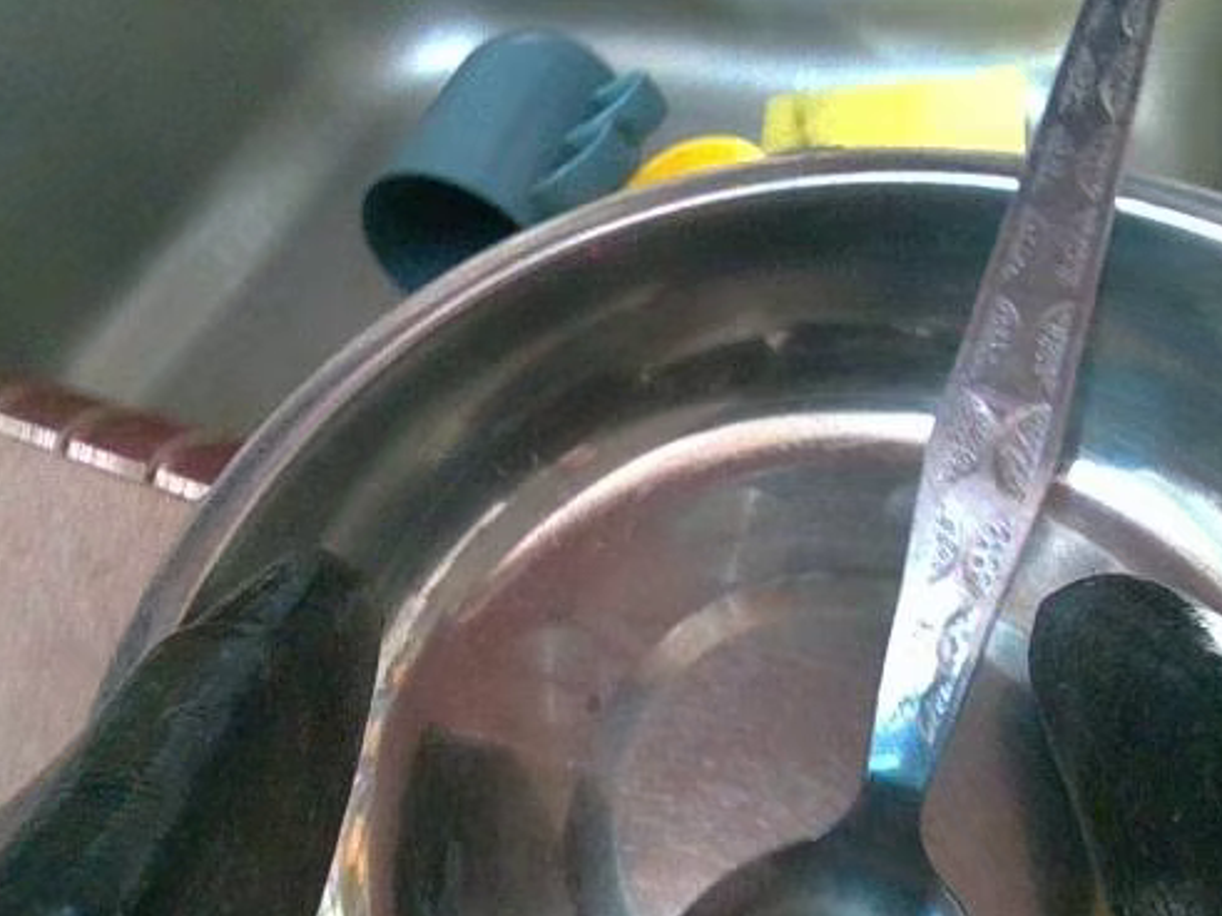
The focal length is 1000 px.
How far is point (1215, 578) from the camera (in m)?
0.126
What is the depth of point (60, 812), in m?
0.060
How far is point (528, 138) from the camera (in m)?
0.331
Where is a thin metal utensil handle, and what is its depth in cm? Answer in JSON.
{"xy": [991, 461], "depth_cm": 10.6}
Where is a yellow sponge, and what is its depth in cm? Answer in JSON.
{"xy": [974, 113], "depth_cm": 35.2}
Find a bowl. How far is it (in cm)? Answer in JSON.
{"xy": [608, 469], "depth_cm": 14.7}
